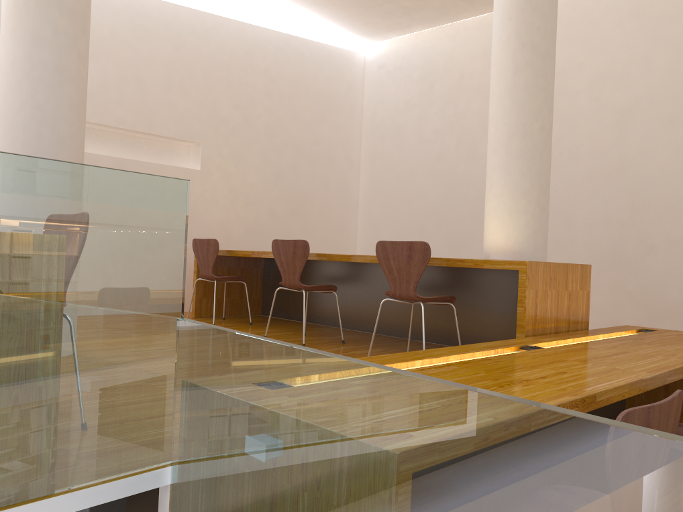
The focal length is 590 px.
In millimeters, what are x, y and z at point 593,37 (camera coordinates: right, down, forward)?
(2260, -1959, 5336)

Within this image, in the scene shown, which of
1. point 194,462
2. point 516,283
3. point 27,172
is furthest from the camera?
point 516,283

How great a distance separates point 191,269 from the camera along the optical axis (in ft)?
18.9

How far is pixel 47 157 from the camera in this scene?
303cm

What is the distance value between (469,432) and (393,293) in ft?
8.20

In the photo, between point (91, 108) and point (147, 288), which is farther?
point (91, 108)

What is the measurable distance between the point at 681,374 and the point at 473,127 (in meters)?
4.35

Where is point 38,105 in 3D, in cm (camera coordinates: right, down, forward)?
(-153, -76, 300)

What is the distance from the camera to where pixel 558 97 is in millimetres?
5553

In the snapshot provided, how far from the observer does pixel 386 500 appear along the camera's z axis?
0.98 m

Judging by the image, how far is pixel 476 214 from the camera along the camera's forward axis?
20.1 ft

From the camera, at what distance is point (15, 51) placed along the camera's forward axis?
2.99 meters

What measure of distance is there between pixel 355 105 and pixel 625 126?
3.22m

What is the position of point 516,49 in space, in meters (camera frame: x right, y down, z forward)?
(1.16, -1.37, 3.95)

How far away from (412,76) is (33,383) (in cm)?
615

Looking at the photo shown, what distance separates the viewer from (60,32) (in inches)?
120

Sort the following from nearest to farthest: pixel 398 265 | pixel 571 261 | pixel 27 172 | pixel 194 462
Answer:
pixel 27 172 → pixel 194 462 → pixel 398 265 → pixel 571 261

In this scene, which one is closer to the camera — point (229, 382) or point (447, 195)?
point (229, 382)

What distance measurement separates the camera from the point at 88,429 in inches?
56.2

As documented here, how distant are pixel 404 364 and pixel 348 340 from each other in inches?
87.1

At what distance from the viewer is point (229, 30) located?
5985 mm

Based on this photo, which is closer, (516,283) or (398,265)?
(398,265)

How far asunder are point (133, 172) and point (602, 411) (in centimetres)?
313
